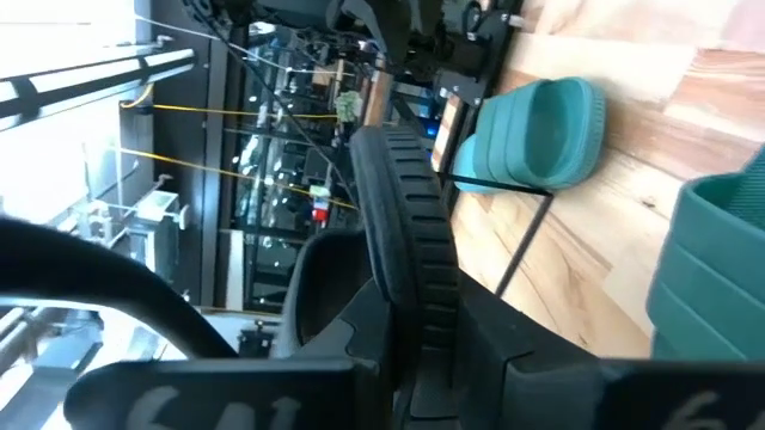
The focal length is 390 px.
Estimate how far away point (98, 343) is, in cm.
328.6
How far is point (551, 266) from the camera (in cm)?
36.6
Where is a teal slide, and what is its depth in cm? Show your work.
Location: (534, 143)
Opposite edges: (524, 184), (538, 81)
Size in the image = √((538 − 524)² + (184 − 81)²) = 104 px
True size ≈ 9.6 cm
Distance from the camera = focal length × true size ÷ size in the image = 390 × 9.6 ÷ 104 = 36.0 cm
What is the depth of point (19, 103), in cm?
175.9
